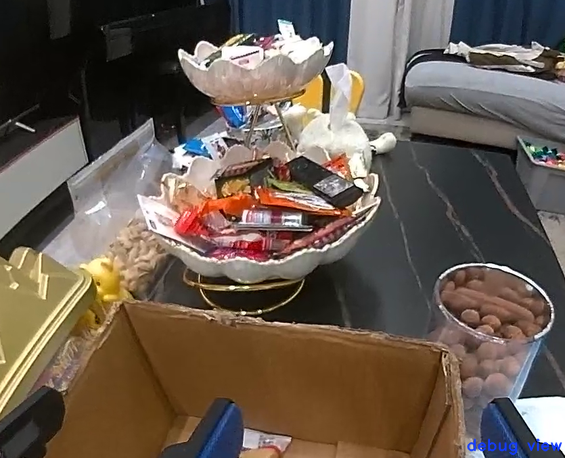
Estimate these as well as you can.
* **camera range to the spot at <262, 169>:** 54.6 cm
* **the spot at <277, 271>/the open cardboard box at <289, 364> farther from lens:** the spot at <277, 271>
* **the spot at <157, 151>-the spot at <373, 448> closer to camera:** the spot at <373, 448>
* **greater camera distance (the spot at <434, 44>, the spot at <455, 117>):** the spot at <434, 44>
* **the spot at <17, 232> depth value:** 127.2 cm
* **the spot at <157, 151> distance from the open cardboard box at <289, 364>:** 44.2 cm
